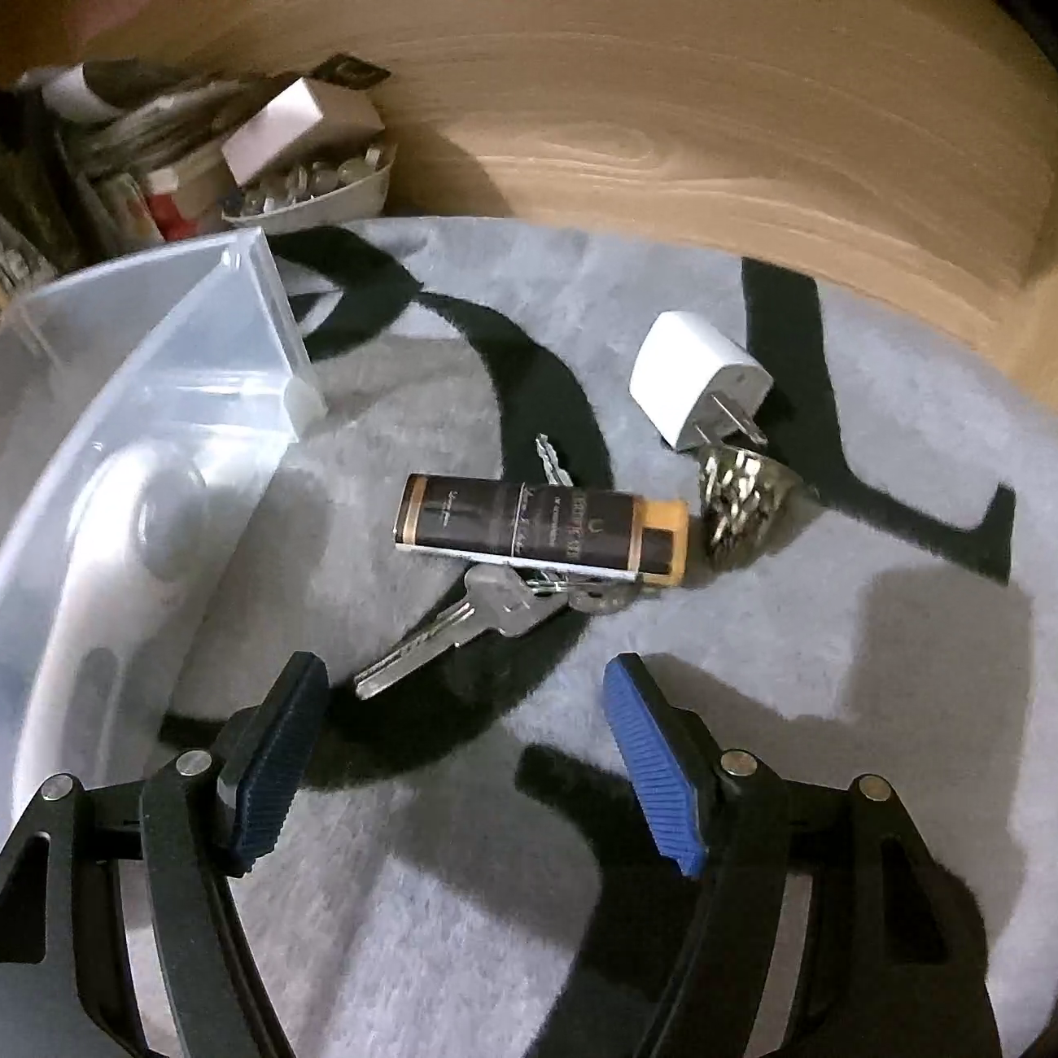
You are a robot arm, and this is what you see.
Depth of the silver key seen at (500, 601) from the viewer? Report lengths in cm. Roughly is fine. 13 centimetres
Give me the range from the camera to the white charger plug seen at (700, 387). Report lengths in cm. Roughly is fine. 13 centimetres
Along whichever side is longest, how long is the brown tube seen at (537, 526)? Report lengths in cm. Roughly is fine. 8 centimetres
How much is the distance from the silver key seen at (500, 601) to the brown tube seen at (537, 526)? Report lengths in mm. 21 millimetres
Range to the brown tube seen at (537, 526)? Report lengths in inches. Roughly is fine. 5 inches
